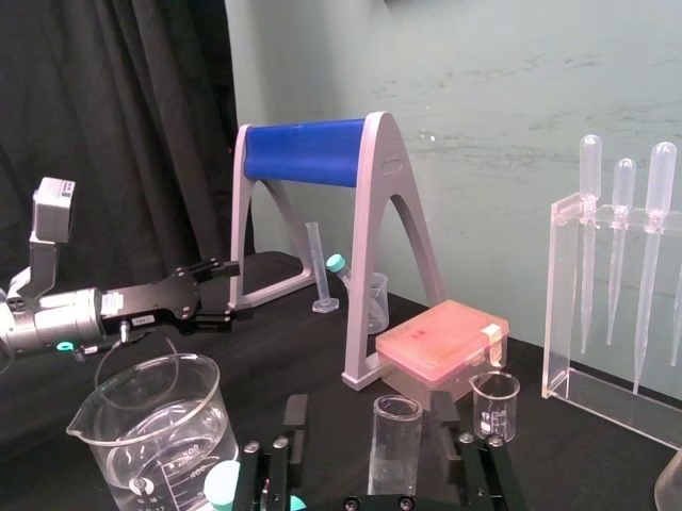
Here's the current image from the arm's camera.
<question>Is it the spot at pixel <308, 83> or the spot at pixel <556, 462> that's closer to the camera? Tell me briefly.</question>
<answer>The spot at pixel <556, 462> is closer.</answer>
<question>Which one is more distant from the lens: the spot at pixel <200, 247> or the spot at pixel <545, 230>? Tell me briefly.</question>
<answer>The spot at pixel <200, 247> sits farther back.</answer>
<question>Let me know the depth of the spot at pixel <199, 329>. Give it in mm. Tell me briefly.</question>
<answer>It's roughly 435 mm from the lens.</answer>
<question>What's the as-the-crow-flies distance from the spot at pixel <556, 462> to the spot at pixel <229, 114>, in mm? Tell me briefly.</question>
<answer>Best guess: 1129 mm.</answer>
